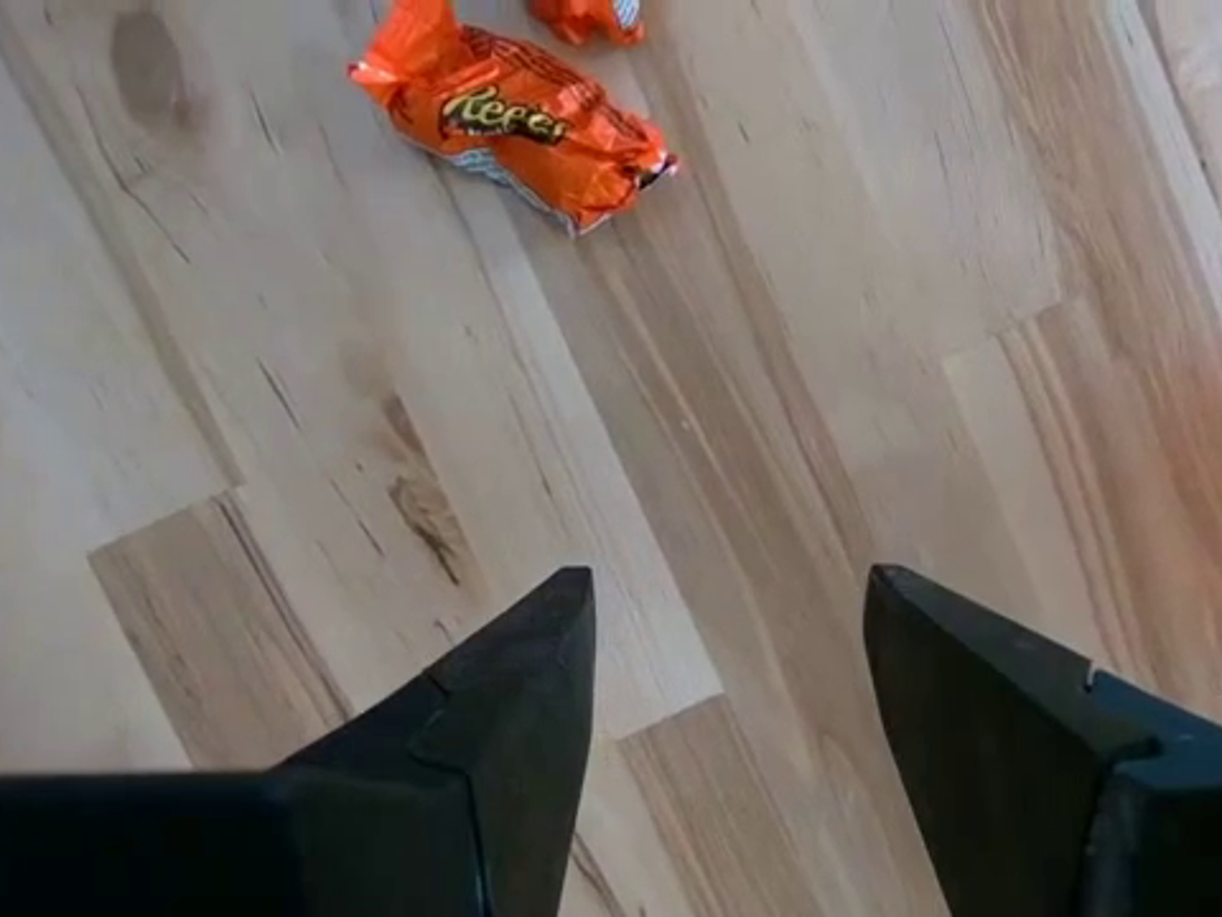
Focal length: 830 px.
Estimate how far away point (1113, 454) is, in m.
0.224
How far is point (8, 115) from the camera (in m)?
0.200
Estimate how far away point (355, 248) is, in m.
0.207
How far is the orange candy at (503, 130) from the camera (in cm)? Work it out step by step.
Physical span ≈ 3.2 cm
Endpoints: (479, 173), (548, 54)
Apparent span = √((548 - 479)² + (173 - 54)²) = 138 px
Distance = focal length · physical span / apparent span = 830 · 3.2 / 138 = 19.2 cm
